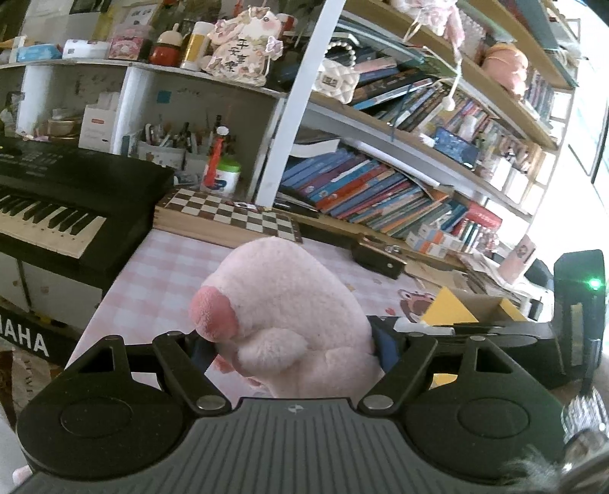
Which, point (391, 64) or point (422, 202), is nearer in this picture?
point (391, 64)

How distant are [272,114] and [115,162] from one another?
39.9 cm

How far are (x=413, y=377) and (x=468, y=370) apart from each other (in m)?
0.02

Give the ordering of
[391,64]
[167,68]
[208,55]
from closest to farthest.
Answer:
[208,55] < [167,68] < [391,64]

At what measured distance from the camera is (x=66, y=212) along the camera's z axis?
1.277ft

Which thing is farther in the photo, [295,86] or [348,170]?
[348,170]

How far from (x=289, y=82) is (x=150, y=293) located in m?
0.53

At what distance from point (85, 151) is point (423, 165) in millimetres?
993

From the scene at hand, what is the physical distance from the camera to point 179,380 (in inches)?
2.66

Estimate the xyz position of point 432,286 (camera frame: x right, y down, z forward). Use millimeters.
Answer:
(376, 92, 707)

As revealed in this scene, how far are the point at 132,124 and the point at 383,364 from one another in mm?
836

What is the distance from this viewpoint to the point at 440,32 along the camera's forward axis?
0.48 m

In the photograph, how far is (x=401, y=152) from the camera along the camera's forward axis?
80.2 cm

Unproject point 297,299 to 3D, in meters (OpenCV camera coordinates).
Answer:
(0.001, 0.018, 0.111)

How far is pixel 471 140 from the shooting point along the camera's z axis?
0.68 metres

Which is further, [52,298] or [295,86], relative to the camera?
[52,298]

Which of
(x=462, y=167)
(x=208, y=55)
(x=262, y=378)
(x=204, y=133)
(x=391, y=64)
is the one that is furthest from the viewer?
(x=204, y=133)

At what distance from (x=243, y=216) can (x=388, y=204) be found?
1.460 feet

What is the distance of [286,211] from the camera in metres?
0.70

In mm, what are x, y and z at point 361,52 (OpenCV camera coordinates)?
(163, -481, 544)

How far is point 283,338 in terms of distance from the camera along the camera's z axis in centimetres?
10.4

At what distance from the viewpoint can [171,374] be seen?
0.07 metres

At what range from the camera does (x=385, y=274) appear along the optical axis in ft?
2.17
